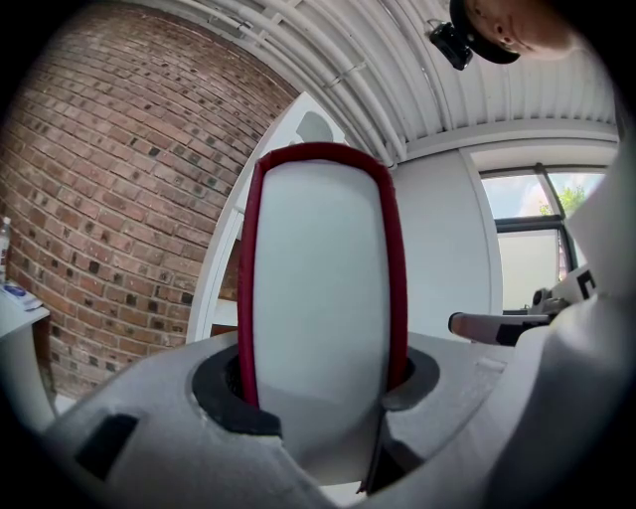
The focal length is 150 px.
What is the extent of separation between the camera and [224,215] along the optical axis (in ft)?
1.322

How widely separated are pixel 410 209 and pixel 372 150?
0.749 m

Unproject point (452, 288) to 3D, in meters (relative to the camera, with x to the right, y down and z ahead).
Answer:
(1.039, 0.295, 0.912)

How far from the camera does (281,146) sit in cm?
40.3

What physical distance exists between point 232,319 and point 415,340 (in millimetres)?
375

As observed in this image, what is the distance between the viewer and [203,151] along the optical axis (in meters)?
0.486

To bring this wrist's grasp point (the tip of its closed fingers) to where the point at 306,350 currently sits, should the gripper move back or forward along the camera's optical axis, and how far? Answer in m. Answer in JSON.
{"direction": "back", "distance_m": 0.060}

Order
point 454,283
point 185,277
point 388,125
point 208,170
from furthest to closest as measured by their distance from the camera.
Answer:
1. point 388,125
2. point 454,283
3. point 208,170
4. point 185,277

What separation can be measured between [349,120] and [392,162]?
63.6cm

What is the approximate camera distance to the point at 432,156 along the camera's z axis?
4.259 feet

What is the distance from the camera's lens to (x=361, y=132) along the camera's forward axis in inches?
47.71

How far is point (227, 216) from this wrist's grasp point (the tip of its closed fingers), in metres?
0.367

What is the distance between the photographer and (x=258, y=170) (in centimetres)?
7.0

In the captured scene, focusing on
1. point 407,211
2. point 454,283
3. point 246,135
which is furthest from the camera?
point 407,211

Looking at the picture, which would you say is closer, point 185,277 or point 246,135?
point 185,277

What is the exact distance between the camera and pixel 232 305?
1.474ft

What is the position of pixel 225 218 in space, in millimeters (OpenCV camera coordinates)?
(-254, -89, 365)

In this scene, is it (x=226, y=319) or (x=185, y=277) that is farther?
(x=185, y=277)

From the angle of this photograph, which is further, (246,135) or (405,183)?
(405,183)

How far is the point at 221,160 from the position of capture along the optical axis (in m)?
0.548

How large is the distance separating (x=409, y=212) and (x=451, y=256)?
1.925 feet

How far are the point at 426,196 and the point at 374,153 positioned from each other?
2.358 feet

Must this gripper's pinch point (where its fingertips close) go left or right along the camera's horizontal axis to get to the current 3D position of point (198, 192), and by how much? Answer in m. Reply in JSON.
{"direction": "left", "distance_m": 0.495}

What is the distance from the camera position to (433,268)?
105.5 cm

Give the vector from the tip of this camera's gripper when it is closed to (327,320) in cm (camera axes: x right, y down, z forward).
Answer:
(-0.5, -2.8, -5.9)

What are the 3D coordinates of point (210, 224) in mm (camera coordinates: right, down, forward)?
(-441, -109, 530)

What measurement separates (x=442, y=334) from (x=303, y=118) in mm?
1578
